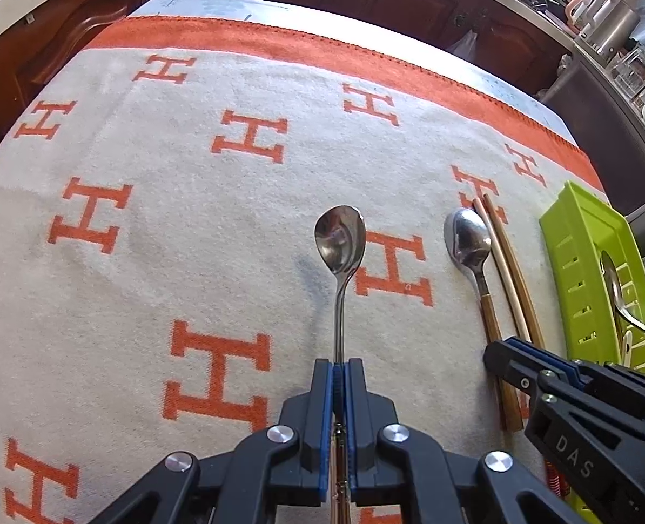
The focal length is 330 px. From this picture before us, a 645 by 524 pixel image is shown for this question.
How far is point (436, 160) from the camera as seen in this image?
239 mm

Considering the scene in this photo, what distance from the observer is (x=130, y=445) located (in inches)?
4.27

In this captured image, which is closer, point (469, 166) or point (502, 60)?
point (469, 166)

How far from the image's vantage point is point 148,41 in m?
0.23

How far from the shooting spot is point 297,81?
0.24 meters

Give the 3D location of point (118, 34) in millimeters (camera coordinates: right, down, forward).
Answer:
(-215, -238, 235)

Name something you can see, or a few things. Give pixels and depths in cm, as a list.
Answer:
- wooden-handled spoon (467, 243): 19.7 cm
- steel spoon (340, 247): 15.2 cm

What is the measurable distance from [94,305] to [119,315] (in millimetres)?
15

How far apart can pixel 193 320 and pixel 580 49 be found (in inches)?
48.30

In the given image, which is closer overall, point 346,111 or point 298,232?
point 298,232

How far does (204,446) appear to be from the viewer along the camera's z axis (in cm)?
11.8

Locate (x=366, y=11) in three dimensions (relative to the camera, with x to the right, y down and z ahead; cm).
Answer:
(11.5, -72.6, 75.3)

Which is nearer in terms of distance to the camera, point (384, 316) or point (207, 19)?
point (384, 316)

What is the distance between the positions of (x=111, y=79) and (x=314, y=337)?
258 mm

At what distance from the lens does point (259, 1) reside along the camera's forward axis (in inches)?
13.05

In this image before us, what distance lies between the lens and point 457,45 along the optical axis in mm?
792

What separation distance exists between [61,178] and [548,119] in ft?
1.93

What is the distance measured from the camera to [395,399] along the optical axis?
0.485 feet
